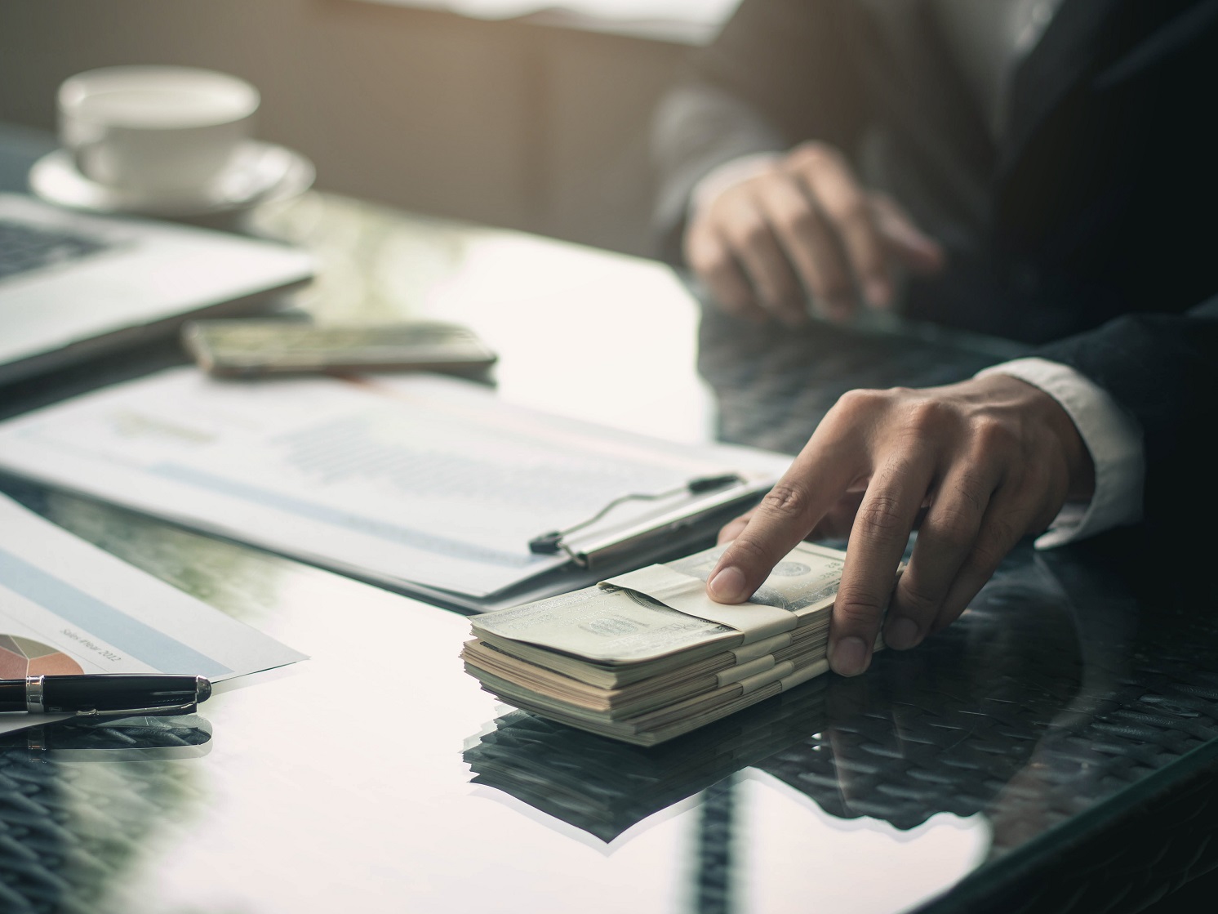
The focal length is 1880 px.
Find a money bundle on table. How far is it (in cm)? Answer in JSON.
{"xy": [659, 646], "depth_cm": 60.6}
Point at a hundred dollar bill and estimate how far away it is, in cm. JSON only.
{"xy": [663, 616], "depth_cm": 63.8}
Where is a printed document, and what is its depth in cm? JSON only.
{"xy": [351, 465], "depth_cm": 81.6}
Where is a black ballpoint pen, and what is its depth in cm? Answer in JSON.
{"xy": [68, 693], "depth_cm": 62.5}
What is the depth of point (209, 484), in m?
0.801
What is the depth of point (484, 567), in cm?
71.7
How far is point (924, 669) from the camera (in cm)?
66.0
